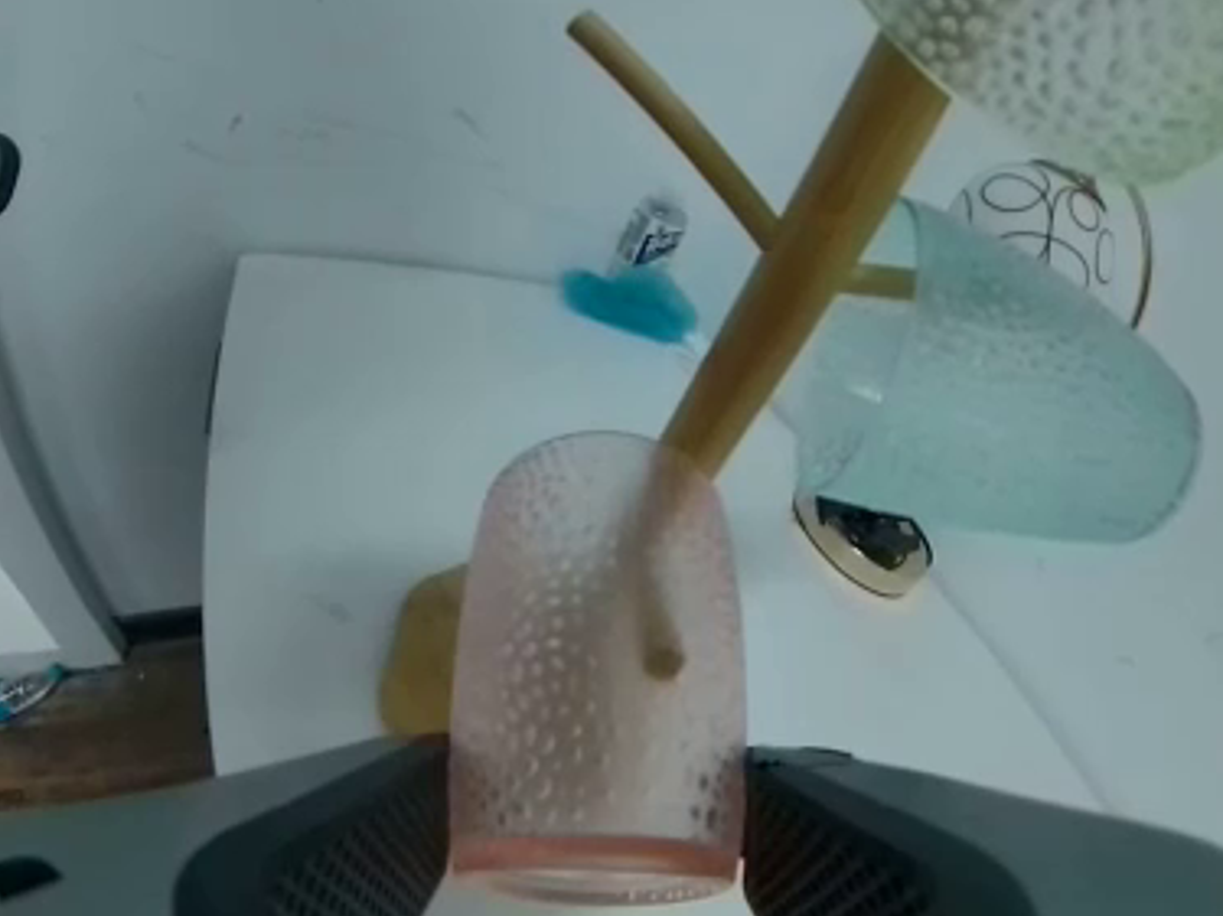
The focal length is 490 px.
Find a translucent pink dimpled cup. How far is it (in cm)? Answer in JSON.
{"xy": [595, 774], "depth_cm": 7.2}
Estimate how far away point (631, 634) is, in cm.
8.5
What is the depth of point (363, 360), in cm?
37.4
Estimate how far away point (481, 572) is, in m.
0.101
